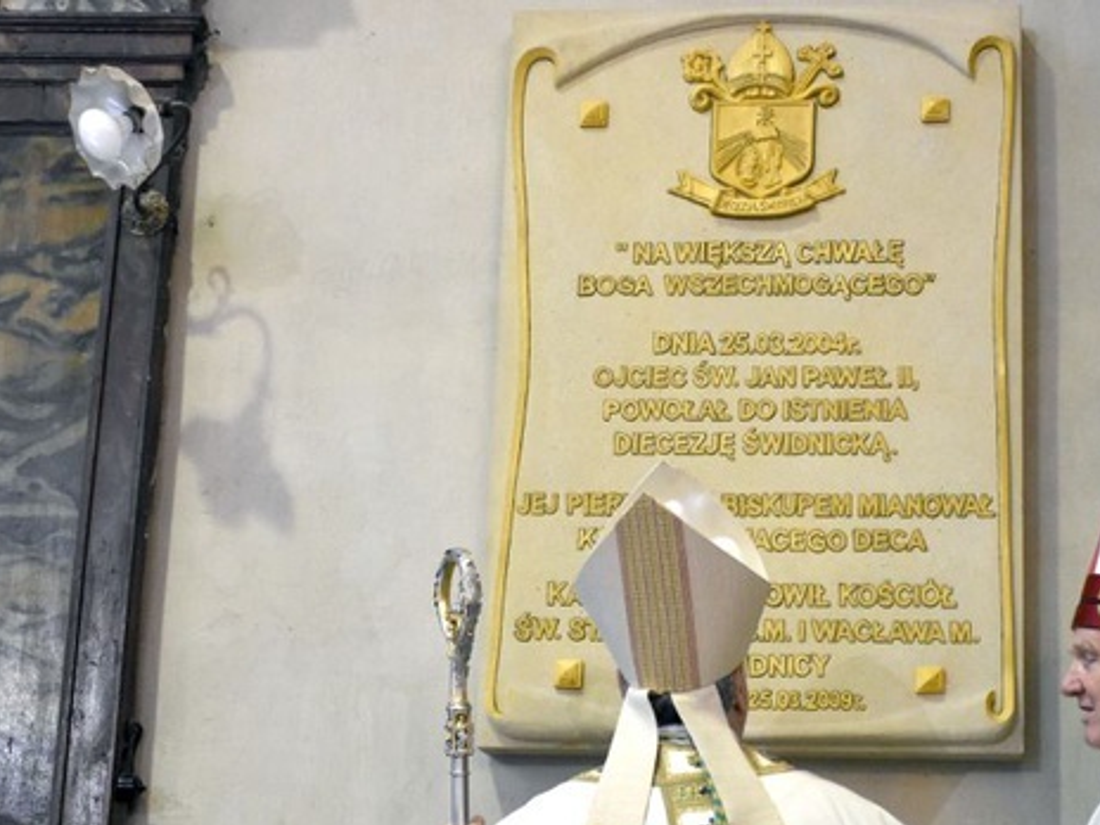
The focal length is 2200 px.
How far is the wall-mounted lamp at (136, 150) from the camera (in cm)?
512.9
